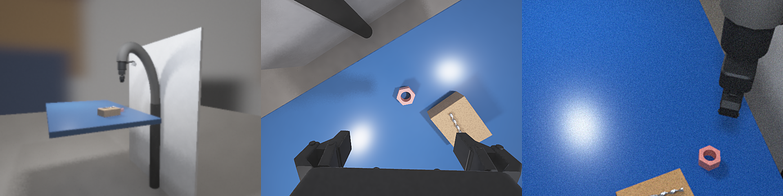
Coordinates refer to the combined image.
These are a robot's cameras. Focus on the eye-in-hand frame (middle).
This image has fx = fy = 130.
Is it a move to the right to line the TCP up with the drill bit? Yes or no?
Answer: yes
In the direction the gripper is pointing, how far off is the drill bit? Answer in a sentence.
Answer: To be level with the drill bit, the gripper must still advance 15.2 centimetres.
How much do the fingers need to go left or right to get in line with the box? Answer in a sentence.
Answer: The side-to-side move that centers the gripper on the box is 14.0 centimetres to the right.
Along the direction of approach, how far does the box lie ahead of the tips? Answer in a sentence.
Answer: The along-axis distance from the fingertips to the box works out to 15.7 centimetres.
